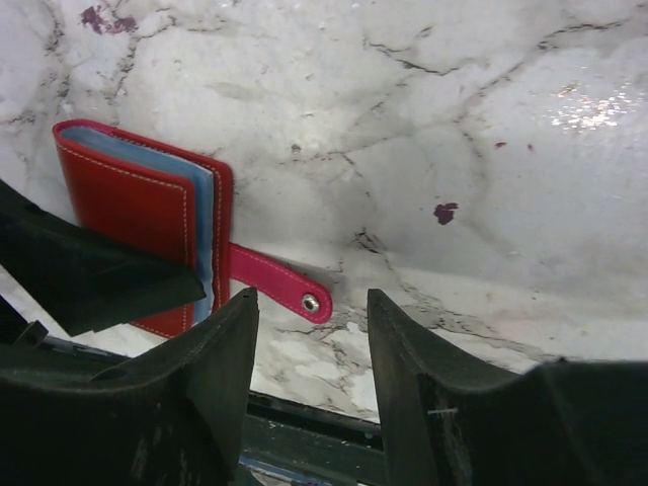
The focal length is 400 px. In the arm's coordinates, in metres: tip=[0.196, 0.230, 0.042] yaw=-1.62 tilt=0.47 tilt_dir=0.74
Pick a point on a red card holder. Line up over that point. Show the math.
Red card holder: pixel (132, 203)
Going straight down, the gripper lands at: (337, 257)
Gap right in the image ≈ -0.088 m
Gap up in the image ≈ 0.022 m
Image right, in the arm's axes = (cos(yaw), sin(yaw)) = (cos(-1.62), sin(-1.62)) = (-0.049, -0.999)
Image up, in the arm's axes = (-sin(yaw), cos(yaw)) = (0.999, -0.049)
Move = gap right × image right + gap up × image up = -0.088 × (-0.049, -0.999) + 0.022 × (0.999, -0.049) = (0.026, 0.087) m
Goal = tip + move = (0.196, 0.230) + (0.026, 0.087) = (0.222, 0.317) m
Length of the move = √(0.026² + 0.087²) = 0.091 m
Lined up to begin with (within 0.02 m)? 0.091 ≥ 0.02, so no
